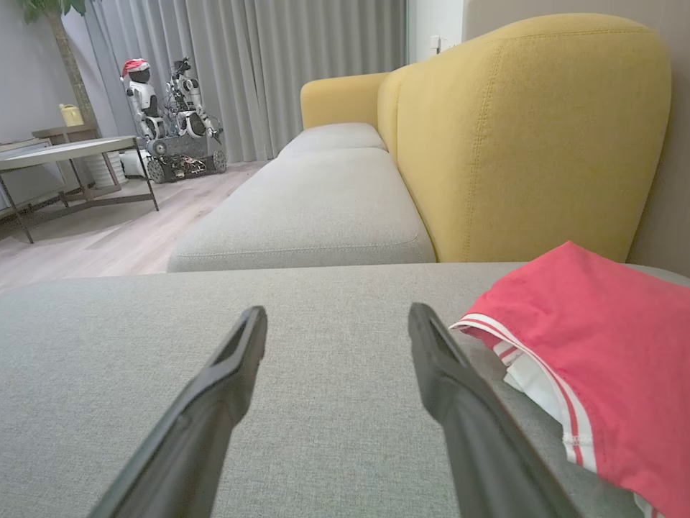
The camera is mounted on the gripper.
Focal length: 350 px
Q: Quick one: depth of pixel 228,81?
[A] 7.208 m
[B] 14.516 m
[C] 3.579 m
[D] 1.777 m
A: C
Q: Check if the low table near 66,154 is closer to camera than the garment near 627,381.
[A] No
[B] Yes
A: A
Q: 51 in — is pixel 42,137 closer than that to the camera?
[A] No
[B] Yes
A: A
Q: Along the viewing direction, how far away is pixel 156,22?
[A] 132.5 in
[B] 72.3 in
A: A
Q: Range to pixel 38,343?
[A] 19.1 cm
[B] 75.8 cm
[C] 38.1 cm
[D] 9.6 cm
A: C
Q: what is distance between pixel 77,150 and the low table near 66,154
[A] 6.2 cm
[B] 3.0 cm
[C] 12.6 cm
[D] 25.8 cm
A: A
